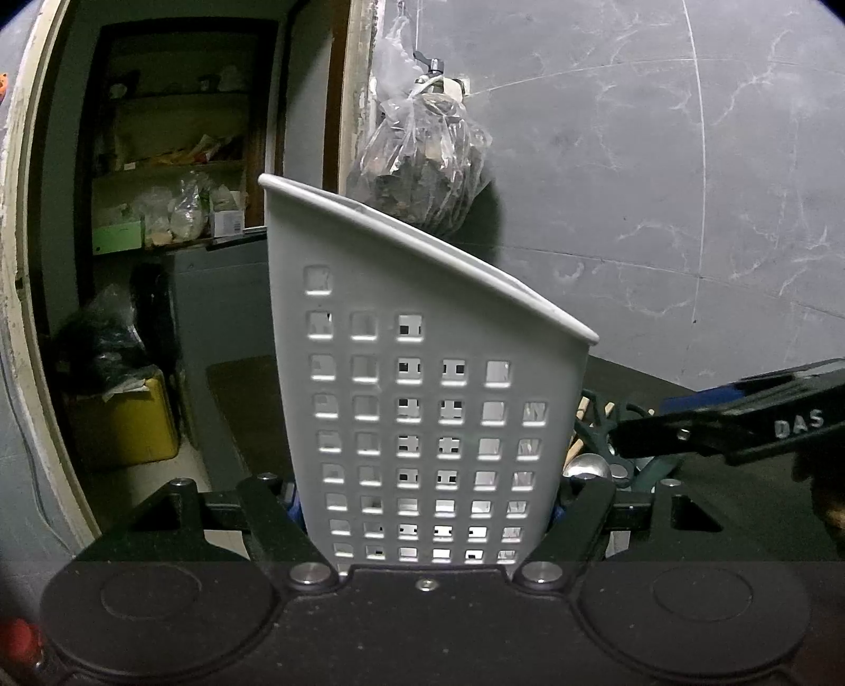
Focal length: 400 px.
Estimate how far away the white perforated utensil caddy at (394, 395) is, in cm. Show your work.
Actual size ≈ 7.5 cm
Edges: (277, 364), (567, 442)
Size in pixels = sqrt((567 - 277)^2 + (442 - 364)^2) = 300 px
Distance from the camera = focal length * actual size / size in pixels = 400 * 7.5 / 300 = 10.0 cm
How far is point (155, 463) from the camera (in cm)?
133.7
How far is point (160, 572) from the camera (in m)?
0.050
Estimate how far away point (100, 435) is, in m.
1.166
